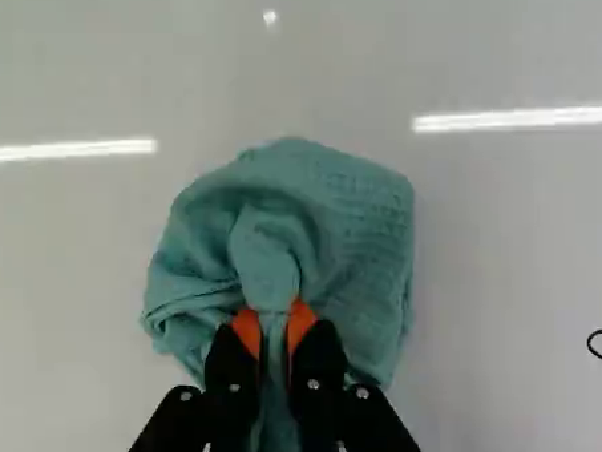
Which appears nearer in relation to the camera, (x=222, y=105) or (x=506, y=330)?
(x=506, y=330)

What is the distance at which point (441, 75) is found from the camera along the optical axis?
0.745 ft

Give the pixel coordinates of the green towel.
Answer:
[346, 226]

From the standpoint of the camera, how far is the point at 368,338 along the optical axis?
0.521ft

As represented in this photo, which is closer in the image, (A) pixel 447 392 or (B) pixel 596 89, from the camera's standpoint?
(A) pixel 447 392

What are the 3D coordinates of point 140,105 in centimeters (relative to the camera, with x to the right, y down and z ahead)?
(-11.7, -8.7, 22.8)

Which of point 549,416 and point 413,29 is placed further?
point 413,29

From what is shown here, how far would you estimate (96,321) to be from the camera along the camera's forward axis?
0.671ft

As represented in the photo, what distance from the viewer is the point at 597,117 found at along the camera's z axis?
0.725 feet

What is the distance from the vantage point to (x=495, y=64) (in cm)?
22.7

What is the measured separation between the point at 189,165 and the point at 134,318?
11.3 cm

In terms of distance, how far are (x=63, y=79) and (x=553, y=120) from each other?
34.2 centimetres

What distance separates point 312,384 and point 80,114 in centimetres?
24.8

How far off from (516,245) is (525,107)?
0.089 metres

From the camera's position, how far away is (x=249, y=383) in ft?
0.350

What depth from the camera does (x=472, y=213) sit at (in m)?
0.213

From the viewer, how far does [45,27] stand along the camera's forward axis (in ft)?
0.785

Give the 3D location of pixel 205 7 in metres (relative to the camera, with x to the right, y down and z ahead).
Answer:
(-0.070, -0.157, 0.238)
